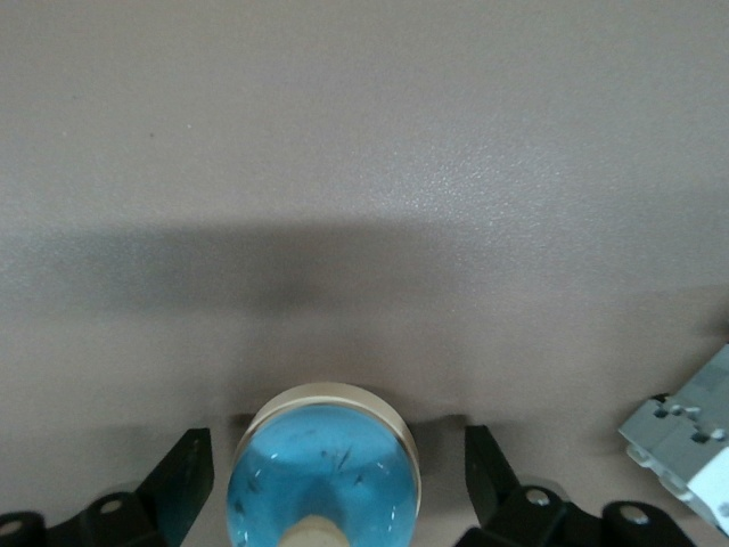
> So how far away from us is the bell near (325, 479) in this picture?
The depth is 0.120 m.
> Order the spot at (155, 460) and the grey block near (684, 439) by distance to the camera: which is closest?
The grey block near (684, 439) is nearer.
> For this image, is the spot at (52, 121) less than 0.2 m away from the camera? (Y/N)
Y
